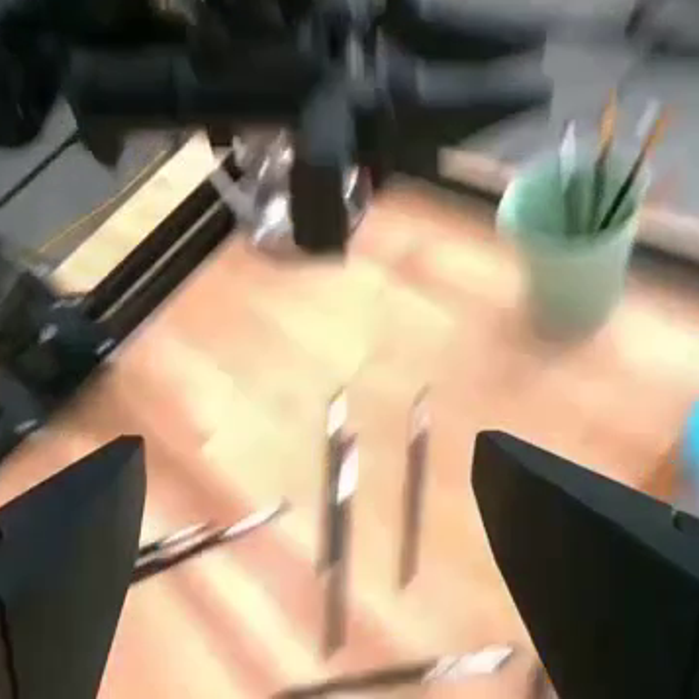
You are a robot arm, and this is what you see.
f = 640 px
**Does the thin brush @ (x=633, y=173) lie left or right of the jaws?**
right

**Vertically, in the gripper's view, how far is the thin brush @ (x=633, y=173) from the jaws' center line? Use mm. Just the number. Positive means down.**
-19

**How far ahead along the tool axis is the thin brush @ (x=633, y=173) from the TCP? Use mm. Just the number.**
305

